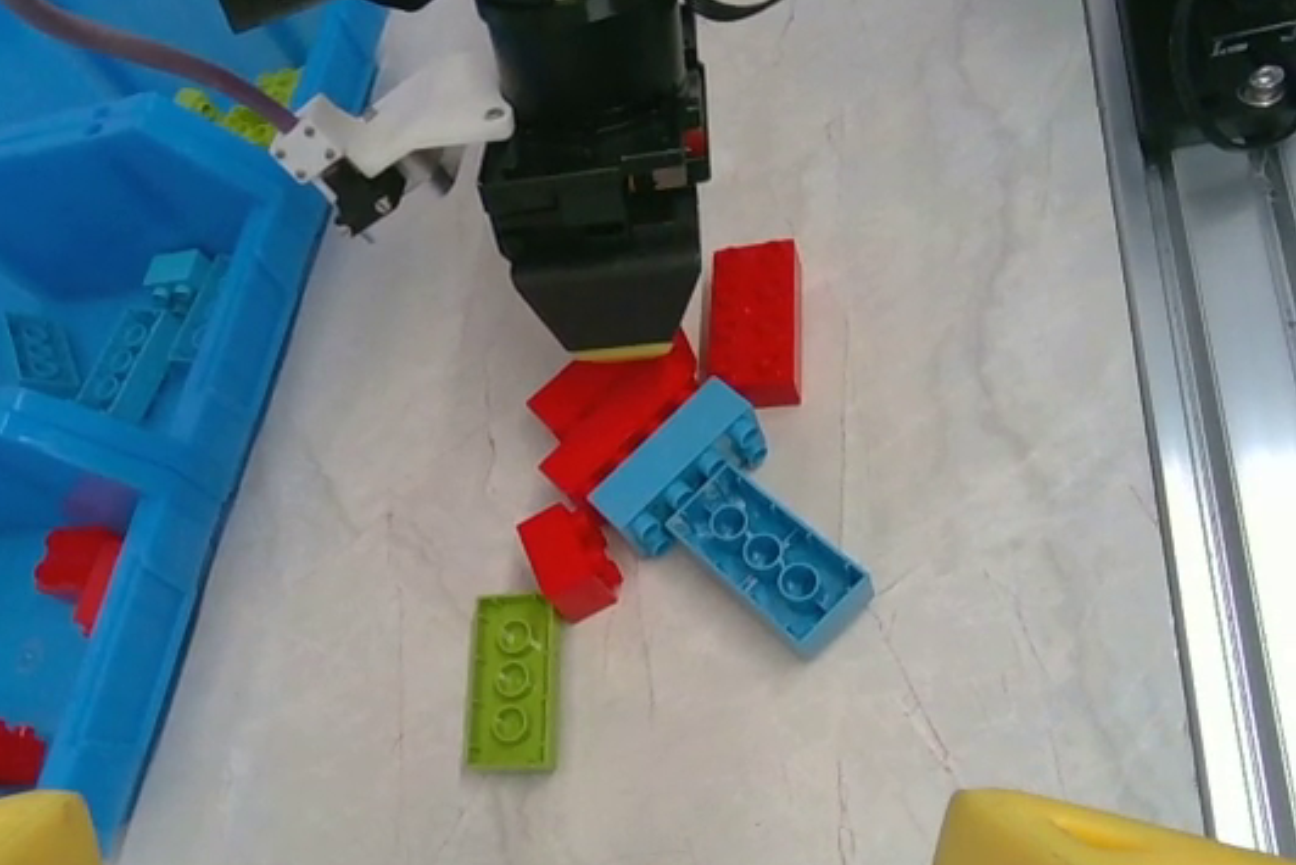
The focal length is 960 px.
(1) If the image is cropped to the columns between its right edge and the light blue brick @ (712, 430)'s center, is the green lego @ (512, 695)'s center inside the crop?
Solution: no
(2) If this picture were rotated 180 degrees, would the green lego @ (512, 695) end up to the right or left of the light blue brick @ (712, 430)?
Solution: right
